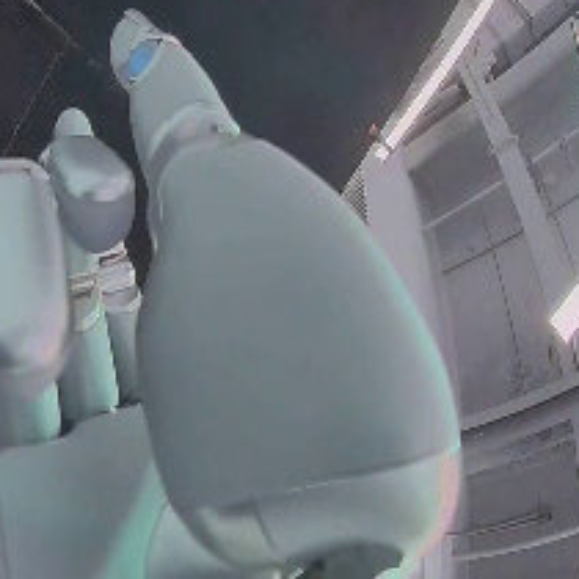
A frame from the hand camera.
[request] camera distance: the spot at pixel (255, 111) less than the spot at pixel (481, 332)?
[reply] Yes.
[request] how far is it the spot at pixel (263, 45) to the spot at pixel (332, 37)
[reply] 8.7 inches.
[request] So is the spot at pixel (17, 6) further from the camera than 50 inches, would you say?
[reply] No.
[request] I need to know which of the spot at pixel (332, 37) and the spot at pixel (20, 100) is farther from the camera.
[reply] The spot at pixel (332, 37).
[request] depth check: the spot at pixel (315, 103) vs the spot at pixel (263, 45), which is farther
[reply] The spot at pixel (315, 103).
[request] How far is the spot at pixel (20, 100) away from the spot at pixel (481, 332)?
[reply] 118.7 inches.
